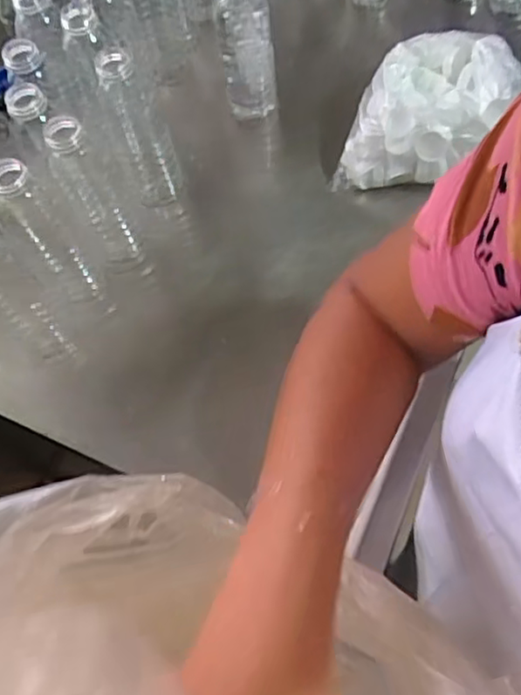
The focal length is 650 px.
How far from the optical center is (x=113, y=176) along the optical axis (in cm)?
68.2

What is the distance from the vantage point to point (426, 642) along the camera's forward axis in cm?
29.5

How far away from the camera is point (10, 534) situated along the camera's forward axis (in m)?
0.34

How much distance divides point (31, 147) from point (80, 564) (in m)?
0.41

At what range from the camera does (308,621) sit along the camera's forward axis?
26.3 cm

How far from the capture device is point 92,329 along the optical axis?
0.65 metres

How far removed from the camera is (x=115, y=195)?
67.7cm

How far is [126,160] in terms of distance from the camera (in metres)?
0.70

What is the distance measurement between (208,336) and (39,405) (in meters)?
0.16

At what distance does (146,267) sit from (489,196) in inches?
17.09

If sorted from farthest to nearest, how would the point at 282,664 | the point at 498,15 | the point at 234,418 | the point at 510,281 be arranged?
the point at 498,15, the point at 234,418, the point at 510,281, the point at 282,664

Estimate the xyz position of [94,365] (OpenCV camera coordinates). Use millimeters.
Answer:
(-156, 16, 629)

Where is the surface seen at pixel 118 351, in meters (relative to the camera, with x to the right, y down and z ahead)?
(-0.136, 0.003, 0.638)

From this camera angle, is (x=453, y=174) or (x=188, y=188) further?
(x=188, y=188)

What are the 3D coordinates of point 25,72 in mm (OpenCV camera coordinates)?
(-208, -245, 584)

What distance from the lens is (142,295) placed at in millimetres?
664

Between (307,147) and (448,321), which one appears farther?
(307,147)

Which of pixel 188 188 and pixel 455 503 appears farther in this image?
pixel 188 188

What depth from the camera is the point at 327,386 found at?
0.36 m

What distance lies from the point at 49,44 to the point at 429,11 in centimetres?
48.6

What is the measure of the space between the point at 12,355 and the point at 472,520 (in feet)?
1.63

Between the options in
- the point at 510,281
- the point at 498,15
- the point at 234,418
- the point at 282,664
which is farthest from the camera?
the point at 498,15

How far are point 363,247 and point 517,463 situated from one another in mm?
436
